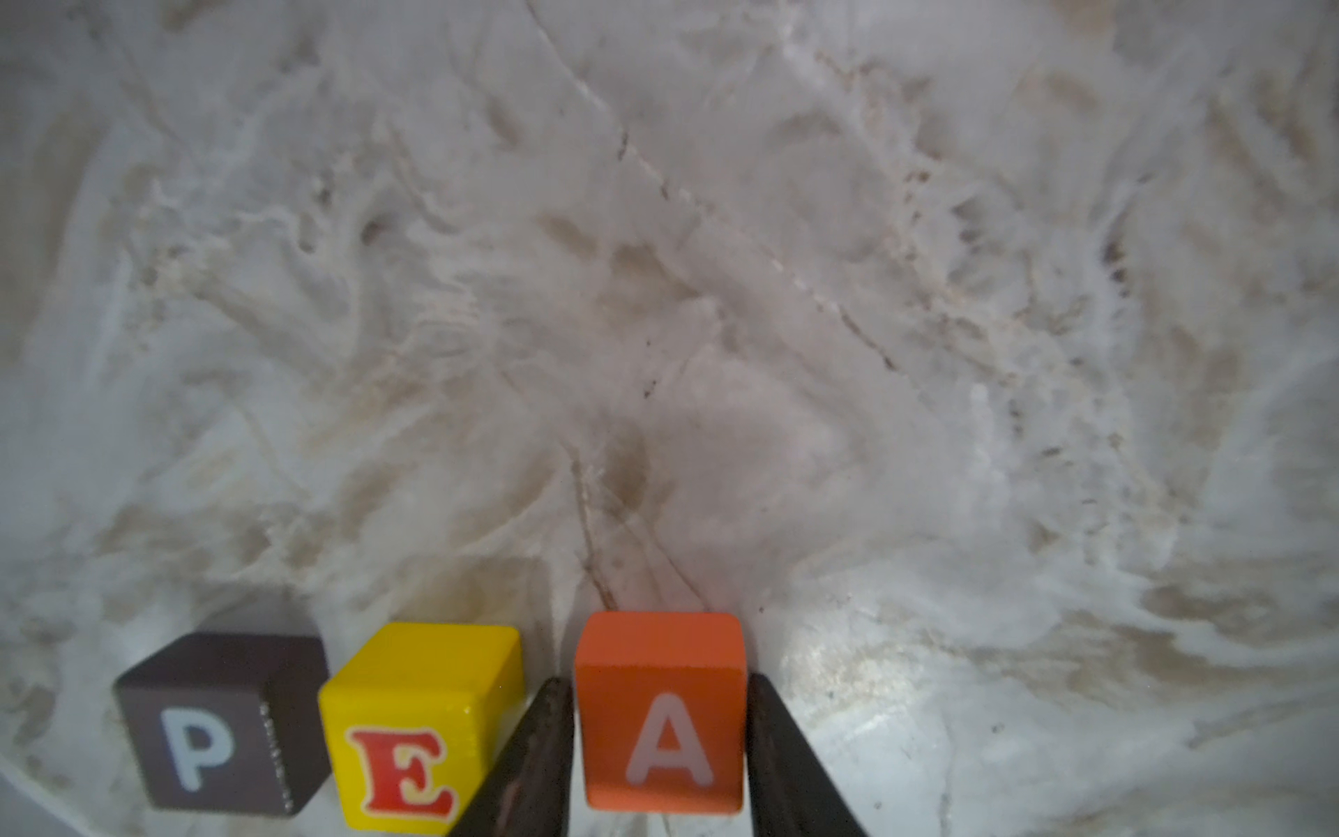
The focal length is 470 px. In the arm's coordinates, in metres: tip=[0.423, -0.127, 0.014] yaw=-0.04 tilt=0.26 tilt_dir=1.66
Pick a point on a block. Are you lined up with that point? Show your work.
Block: pixel (663, 711)
Where the gripper would land: (662, 702)
Gap right in the image ≈ 0.001 m
Gap up in the image ≈ 0.009 m
Image right, in the arm's axes = (cos(yaw), sin(yaw)) = (cos(-0.04), sin(-0.04)) = (0.999, -0.040)
Image up, in the arm's axes = (-sin(yaw), cos(yaw)) = (0.040, 0.999)
Move = gap right × image right + gap up × image up = 0.001 × (0.999, -0.040) + 0.009 × (0.040, 0.999) = (0.001, 0.009) m
Target = tip + move = (0.423, -0.127) + (0.001, 0.009) = (0.424, -0.118) m
Distance to move = √(0.001² + 0.009²) = 0.009 m
Lined up (within 0.02 m)? 0.009 < 0.02, so yes
